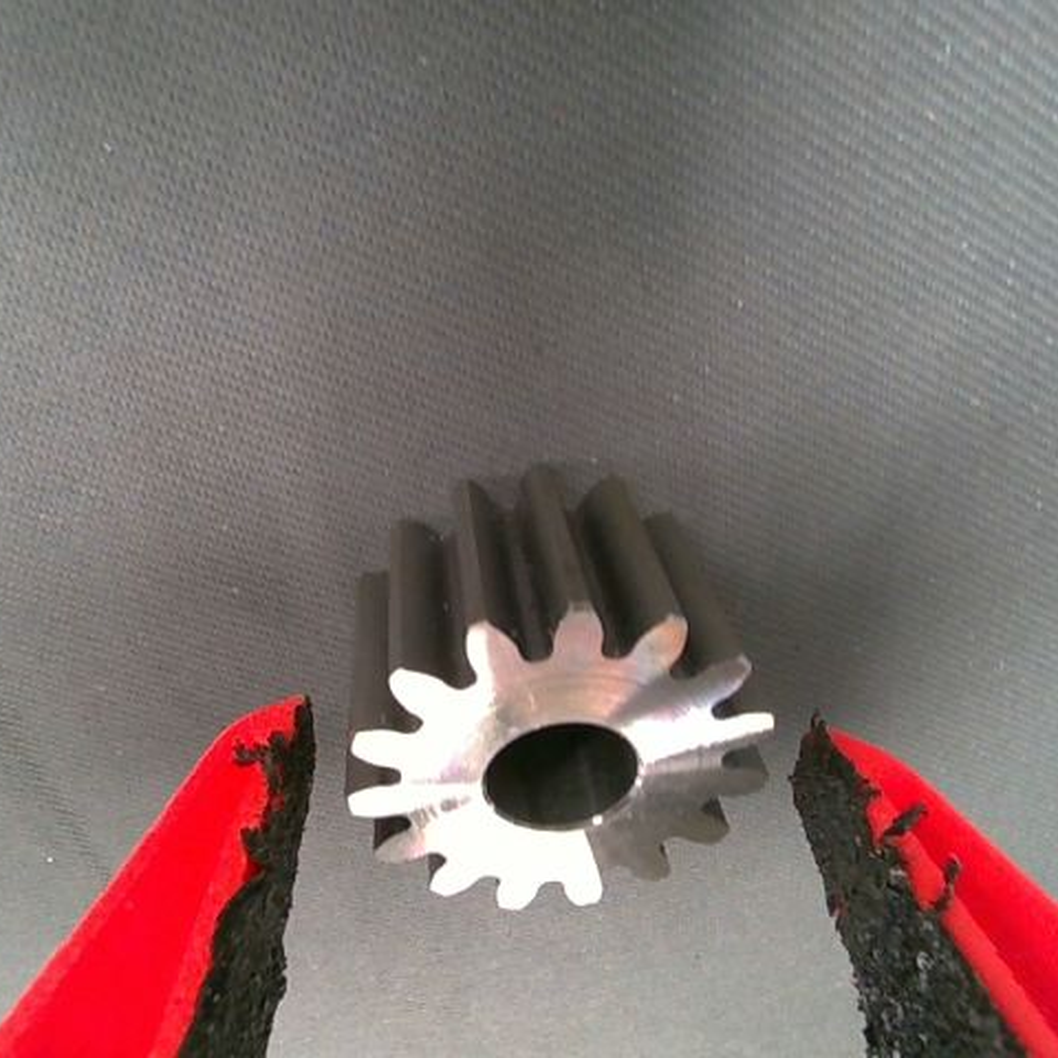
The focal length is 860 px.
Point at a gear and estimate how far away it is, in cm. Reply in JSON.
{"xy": [552, 671], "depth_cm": 7.6}
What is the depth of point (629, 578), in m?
0.082
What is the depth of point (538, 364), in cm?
8.8
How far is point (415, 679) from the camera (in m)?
0.075
